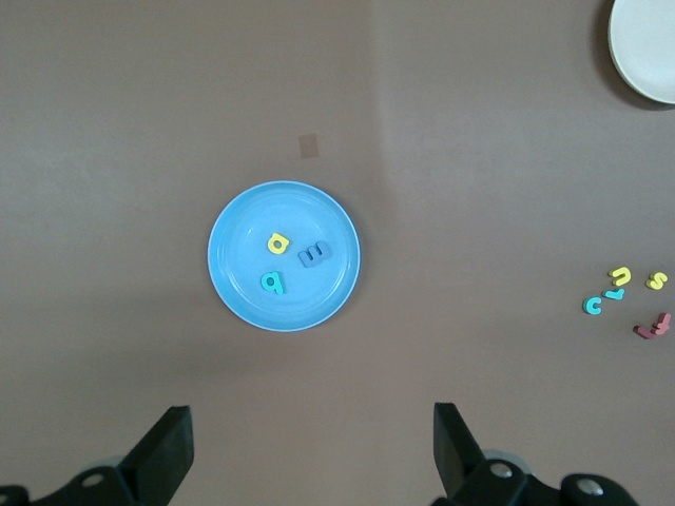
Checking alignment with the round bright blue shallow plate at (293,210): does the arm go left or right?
Should be left.
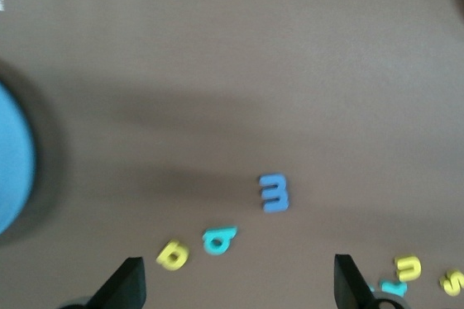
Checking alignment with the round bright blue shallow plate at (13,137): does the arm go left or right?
Should be left.
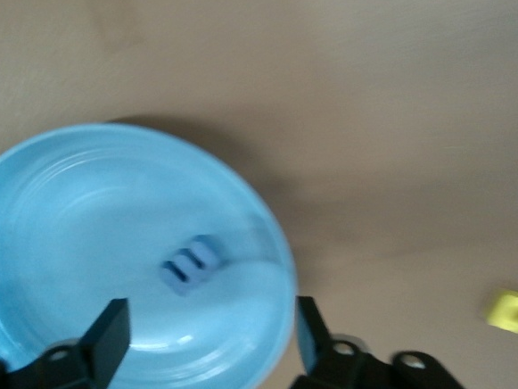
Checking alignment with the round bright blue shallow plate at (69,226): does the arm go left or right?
Should be left.
